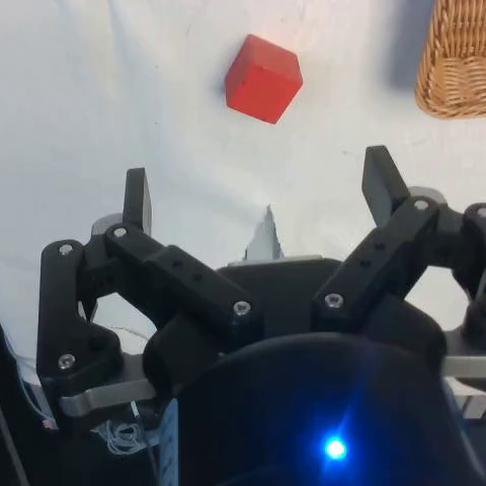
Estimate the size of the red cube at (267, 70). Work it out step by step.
True size ≈ 6.7 cm
Edge pixels: (248, 115), (279, 45)
Size in the image = sqrt((279 - 248)^2 + (115 - 45)^2) = 77 px
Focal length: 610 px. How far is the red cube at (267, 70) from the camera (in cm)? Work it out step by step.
Depth = focal length * true size / size in the image = 610 * 6.7 / 77 = 53.1 cm
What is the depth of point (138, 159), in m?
0.66
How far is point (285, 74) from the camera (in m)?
0.53
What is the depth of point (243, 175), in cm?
67.2
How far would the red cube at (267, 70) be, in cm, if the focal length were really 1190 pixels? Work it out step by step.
Depth = focal length * true size / size in the image = 1190 * 6.7 / 77 = 103.5 cm
